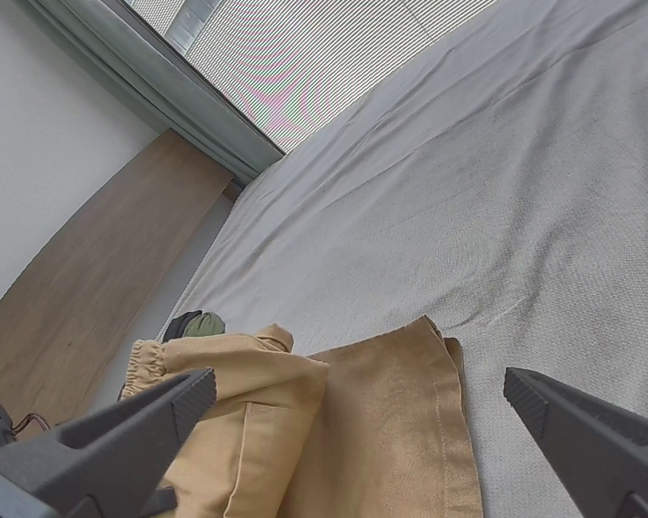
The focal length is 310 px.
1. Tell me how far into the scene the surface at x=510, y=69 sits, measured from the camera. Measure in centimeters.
about 37.7 centimeters
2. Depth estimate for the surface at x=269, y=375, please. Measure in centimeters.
about 19.2 centimeters
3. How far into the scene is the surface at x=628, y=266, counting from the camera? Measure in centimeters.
about 14.5 centimeters
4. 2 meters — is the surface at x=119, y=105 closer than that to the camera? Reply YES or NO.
YES
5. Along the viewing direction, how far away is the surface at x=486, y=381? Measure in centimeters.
about 19.0 centimeters
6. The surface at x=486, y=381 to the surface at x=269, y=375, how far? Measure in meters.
about 0.141 meters
